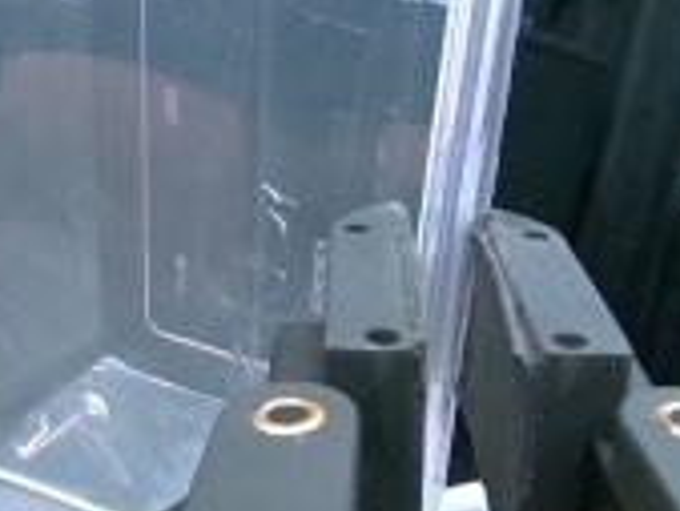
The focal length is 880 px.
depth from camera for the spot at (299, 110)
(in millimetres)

I'd estimate 183 millimetres.

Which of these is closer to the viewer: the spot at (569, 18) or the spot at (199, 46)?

The spot at (199, 46) is closest.

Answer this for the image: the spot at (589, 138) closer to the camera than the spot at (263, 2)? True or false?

False.

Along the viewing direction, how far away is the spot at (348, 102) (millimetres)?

178 millimetres or so.

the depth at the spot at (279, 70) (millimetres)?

The camera is 182 millimetres from the spot at (279, 70).

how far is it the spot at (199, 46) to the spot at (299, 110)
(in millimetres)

That's roughly 26 millimetres.

